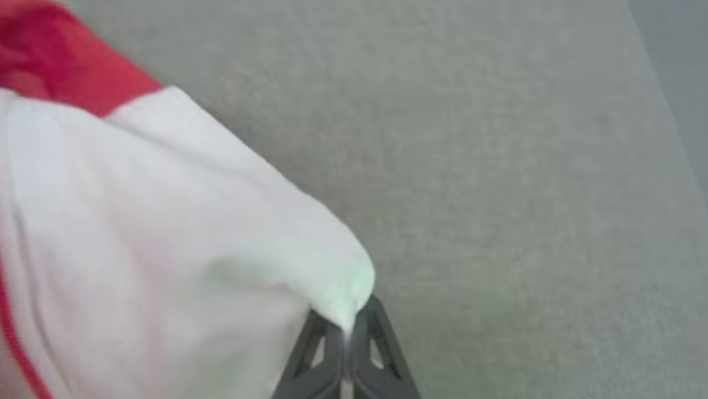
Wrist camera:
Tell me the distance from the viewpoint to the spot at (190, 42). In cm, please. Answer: About 22.6 cm
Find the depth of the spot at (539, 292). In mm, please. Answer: About 202 mm
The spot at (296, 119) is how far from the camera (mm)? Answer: About 217 mm
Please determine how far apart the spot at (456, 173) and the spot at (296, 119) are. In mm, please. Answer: About 77 mm
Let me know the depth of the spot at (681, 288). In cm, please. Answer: About 21.5 cm
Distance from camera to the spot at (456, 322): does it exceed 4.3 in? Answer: Yep
